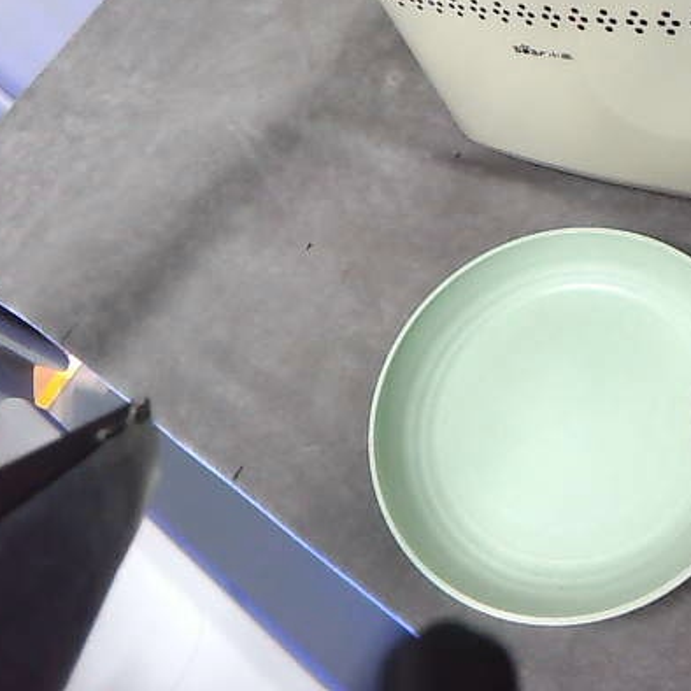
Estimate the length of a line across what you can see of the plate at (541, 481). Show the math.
Real size ≈ 20.2 cm
Edge pixels: (491, 614), (637, 236)
Apparent size = √((637 − 491)² + (614 − 236)²) = 405 px
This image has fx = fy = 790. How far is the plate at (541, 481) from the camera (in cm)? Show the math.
Distance = focal length × real size ÷ apparent size = 790 × 20.2 ÷ 405 = 39.4 cm
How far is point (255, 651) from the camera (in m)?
0.415
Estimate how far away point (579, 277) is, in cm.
44.3
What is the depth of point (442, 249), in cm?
49.6
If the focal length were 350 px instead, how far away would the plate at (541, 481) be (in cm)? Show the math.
Distance = focal length × real size ÷ apparent size = 350 × 20.2 ÷ 405 = 17.5 cm
